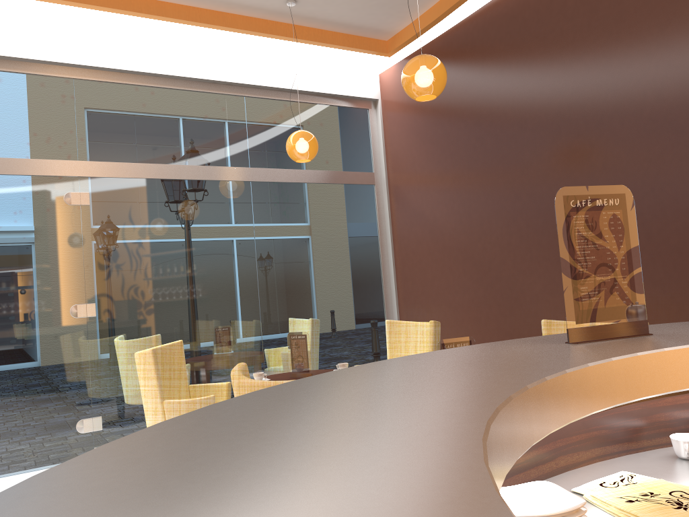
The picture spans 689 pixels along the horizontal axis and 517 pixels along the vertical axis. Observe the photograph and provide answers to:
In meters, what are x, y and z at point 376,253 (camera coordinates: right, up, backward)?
(0.37, 0.06, -6.90)

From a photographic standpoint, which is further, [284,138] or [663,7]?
[284,138]

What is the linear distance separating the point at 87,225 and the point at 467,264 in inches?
140

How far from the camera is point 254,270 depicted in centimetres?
612

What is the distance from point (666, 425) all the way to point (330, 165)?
5455mm

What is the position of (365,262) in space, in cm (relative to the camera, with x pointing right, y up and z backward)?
(23, -5, -681)

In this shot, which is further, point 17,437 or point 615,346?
point 17,437

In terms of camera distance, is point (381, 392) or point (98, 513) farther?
point (381, 392)

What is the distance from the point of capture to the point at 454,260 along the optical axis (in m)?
6.01

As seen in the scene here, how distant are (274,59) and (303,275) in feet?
7.61

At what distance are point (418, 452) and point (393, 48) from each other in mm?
6347

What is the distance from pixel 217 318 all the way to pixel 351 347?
1.57 metres

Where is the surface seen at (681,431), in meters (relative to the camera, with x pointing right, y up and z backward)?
(0.87, -0.45, -1.54)

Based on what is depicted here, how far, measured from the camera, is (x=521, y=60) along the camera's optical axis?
509 centimetres

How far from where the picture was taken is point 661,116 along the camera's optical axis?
153 inches

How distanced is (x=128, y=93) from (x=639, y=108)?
172 inches

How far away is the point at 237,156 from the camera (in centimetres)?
614

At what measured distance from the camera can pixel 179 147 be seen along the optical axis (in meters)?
5.84

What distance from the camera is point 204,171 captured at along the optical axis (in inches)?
233

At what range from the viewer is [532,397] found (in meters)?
1.01

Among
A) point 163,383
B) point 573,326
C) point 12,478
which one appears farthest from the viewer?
point 12,478

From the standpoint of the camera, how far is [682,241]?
3782 mm

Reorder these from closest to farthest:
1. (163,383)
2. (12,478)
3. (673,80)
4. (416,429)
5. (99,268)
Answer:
(416,429) → (673,80) → (163,383) → (12,478) → (99,268)
